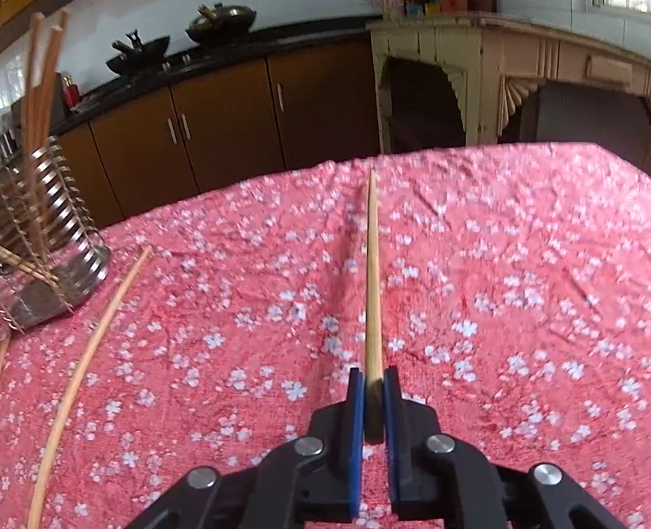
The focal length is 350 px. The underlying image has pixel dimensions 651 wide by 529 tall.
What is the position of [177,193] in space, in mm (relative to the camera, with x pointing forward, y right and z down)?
(1347, -624, -304)

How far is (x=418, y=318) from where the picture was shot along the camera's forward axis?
0.183m

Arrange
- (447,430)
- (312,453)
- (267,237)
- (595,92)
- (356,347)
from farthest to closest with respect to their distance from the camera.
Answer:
(595,92) → (267,237) → (356,347) → (447,430) → (312,453)

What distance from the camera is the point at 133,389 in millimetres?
170

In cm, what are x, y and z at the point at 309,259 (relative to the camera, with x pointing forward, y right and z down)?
(23.9, -1.1, -0.3)

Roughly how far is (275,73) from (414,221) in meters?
1.148

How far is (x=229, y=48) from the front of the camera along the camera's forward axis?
4.076 ft

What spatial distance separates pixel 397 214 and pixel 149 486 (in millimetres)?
251

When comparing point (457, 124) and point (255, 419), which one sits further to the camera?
point (457, 124)

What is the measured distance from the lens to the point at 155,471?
0.130 meters

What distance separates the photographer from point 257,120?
124.6cm

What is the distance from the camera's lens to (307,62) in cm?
114.3

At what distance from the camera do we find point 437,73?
113.5cm

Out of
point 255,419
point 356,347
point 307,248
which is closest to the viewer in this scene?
point 255,419

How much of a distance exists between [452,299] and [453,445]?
0.130m

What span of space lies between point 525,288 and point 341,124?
1.275m

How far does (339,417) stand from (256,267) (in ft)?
0.543

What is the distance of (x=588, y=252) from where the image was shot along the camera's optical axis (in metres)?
0.204

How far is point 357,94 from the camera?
49.34 inches

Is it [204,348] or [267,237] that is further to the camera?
[267,237]

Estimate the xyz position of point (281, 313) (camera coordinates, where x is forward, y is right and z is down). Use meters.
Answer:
(0.202, -0.026, 0.029)

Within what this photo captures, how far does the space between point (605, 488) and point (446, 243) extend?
0.186m

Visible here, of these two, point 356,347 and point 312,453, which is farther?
point 356,347
